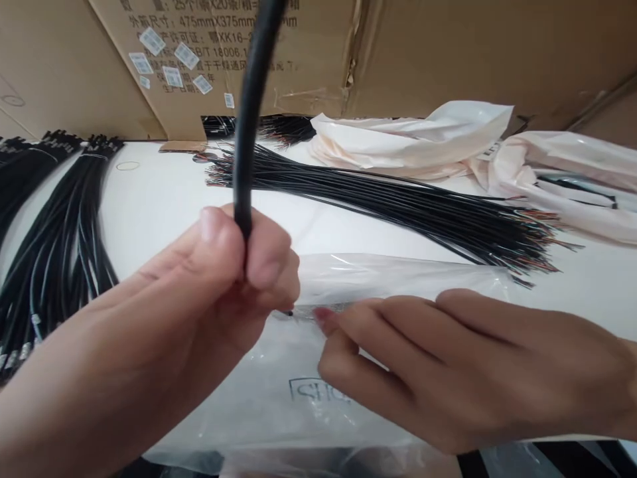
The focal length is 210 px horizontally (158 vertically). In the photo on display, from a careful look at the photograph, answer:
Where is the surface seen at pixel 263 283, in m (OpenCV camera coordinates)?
(-0.017, 0.017, 0.061)

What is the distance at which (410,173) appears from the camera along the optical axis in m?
0.407

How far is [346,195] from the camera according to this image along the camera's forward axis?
0.343 metres

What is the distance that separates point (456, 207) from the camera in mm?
318

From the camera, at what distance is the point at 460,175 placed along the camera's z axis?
0.431m

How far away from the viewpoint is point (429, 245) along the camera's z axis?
0.312 meters

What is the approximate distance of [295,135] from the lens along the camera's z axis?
1.532ft

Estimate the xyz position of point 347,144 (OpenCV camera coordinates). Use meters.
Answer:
(0.046, -0.212, 0.365)

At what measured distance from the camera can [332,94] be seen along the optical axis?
0.385 meters

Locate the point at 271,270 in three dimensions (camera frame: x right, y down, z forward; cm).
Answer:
(-1.4, 1.3, 6.2)

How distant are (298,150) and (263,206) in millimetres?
225

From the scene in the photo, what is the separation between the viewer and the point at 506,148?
0.380m

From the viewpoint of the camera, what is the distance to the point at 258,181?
351 mm

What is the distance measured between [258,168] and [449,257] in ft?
1.127
